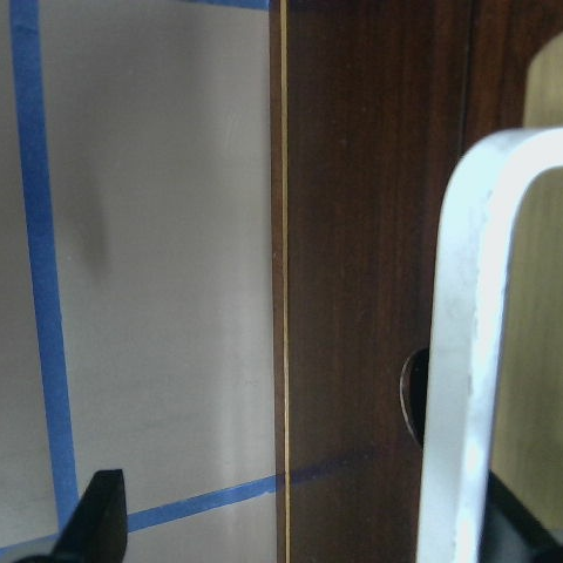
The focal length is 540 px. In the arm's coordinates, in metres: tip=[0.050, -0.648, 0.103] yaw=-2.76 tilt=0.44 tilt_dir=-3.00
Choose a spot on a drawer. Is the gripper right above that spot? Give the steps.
Drawer: pixel (371, 293)
Going straight down, the gripper lands at: (177, 363)
Offset right in the picture ≈ 0.051 m
Offset up in the picture ≈ 0.043 m
Picture right, in the arm's axes = (cos(yaw), sin(yaw)) = (cos(-2.76), sin(-2.76)) = (-0.928, -0.372)
Picture up, in the arm's axes = (-sin(yaw), cos(yaw)) = (0.372, -0.928)
Move = offset right × picture right + offset up × picture up = 0.051 × (-0.928, -0.372) + 0.043 × (0.372, -0.928) = (-0.031, -0.059) m
Target = tip + move = (0.050, -0.648) + (-0.031, -0.059) = (0.019, -0.707) m
Length of the move = √((-0.031)² + (-0.059)²) = 0.067 m
Lined up (within 0.02 m)? 0.067 ≥ 0.02, so no
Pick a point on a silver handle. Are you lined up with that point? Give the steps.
Silver handle: pixel (463, 352)
Going straight down, the gripper lands at: (177, 363)
Offset right in the picture ≈ 0.014 m
Offset up in the picture ≈ 0.053 m
Picture right, in the arm's axes = (cos(yaw), sin(yaw)) = (cos(-2.76), sin(-2.76)) = (-0.928, -0.372)
Picture up, in the arm's axes = (-sin(yaw), cos(yaw)) = (0.372, -0.928)
Move = offset right × picture right + offset up × picture up = 0.014 × (-0.928, -0.372) + 0.053 × (0.372, -0.928) = (0.007, -0.054) m
Target = tip + move = (0.050, -0.648) + (0.007, -0.054) = (0.057, -0.702) m
Length of the move = √(0.007² + (-0.054)²) = 0.054 m
Lined up (within 0.02 m)? 0.054 ≥ 0.02, so no
